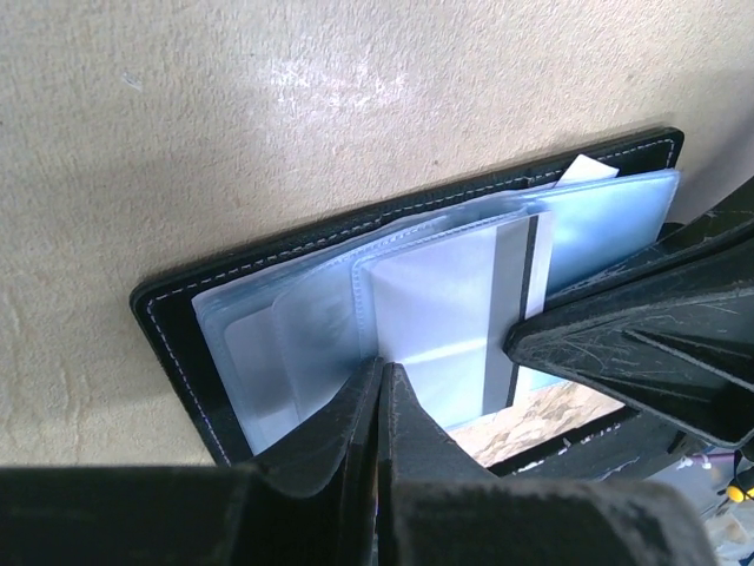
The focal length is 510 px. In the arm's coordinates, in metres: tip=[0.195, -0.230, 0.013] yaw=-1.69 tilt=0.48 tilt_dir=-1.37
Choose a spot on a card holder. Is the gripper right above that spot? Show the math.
Card holder: at (641, 152)
Going straight down, the gripper lands at: (365, 344)
Gap right in the picture ≈ 0.089 m
Gap up in the picture ≈ 0.049 m
Picture right, in the arm's axes = (cos(yaw), sin(yaw)) = (cos(-1.69), sin(-1.69)) = (-0.119, -0.993)
Picture up, in the arm's axes = (-sin(yaw), cos(yaw)) = (0.993, -0.119)
Move = gap right × picture right + gap up × picture up = 0.089 × (-0.119, -0.993) + 0.049 × (0.993, -0.119) = (0.038, -0.094) m
New position = tip + move = (0.195, -0.230) + (0.038, -0.094) = (0.233, -0.324) m
Distance to move = √(0.038² + (-0.094)²) = 0.101 m
Lined up (within 0.02 m)? 0.101 ≥ 0.02, so no
